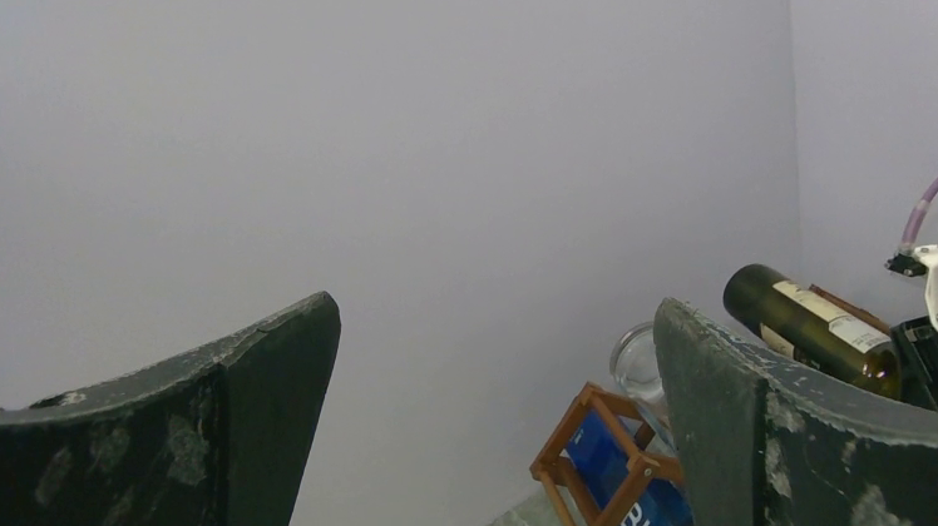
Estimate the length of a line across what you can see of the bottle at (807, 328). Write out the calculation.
Real size ≈ 20.2 cm
Edge pixels: (727, 284), (899, 379)
Size in pixels = √((899 − 727)² + (379 − 284)²) = 196 px
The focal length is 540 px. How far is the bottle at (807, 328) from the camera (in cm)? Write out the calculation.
Depth = focal length × real size / size in pixels = 540 × 20.2 / 196 = 55.7 cm
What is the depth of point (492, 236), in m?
0.653
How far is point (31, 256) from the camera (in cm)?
45.9
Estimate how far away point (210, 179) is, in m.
0.505
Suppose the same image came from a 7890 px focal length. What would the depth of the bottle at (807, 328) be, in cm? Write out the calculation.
Depth = focal length × real size / size in pixels = 7890 × 20.2 / 196 = 813.2 cm
